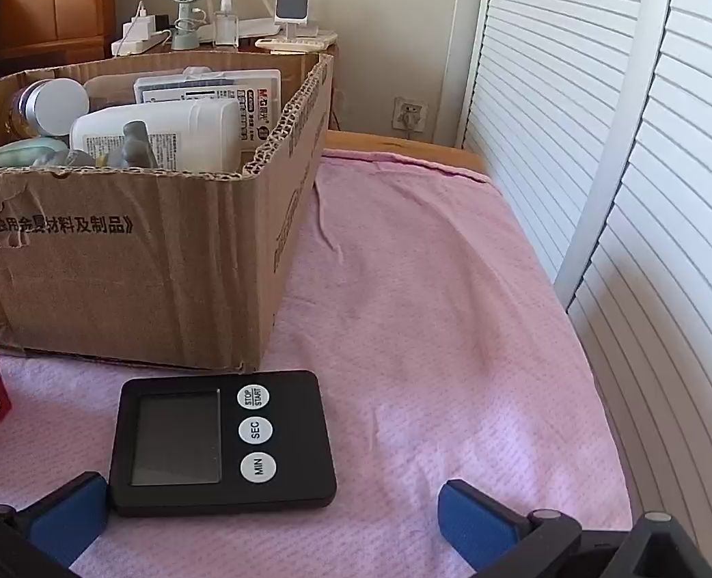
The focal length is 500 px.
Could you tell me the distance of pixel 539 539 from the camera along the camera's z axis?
0.078m

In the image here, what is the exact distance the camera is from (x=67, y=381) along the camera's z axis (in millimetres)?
166

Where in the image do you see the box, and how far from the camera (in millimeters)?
(54,264), 143 millimeters

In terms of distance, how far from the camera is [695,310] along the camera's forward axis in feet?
1.159

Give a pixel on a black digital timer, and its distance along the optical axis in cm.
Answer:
(225, 443), 14.8 cm

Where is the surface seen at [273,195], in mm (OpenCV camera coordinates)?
(-25, -30, 156)

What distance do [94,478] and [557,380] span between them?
175 millimetres

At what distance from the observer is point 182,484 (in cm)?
13.5

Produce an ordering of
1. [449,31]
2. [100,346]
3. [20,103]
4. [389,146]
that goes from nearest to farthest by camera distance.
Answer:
[100,346] → [20,103] → [389,146] → [449,31]

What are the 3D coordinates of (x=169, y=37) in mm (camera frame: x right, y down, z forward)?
(-398, -595, 1016)

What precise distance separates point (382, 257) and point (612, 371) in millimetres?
343

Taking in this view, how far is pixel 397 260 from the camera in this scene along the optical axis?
25.7 centimetres

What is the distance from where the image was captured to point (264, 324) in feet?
0.556

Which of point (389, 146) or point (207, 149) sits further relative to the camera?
point (389, 146)

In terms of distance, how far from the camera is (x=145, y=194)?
0.131m

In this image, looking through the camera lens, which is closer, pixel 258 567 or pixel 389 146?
pixel 258 567

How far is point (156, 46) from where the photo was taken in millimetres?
1002

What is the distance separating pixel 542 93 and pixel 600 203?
337mm

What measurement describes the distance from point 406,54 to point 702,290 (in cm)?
104.3
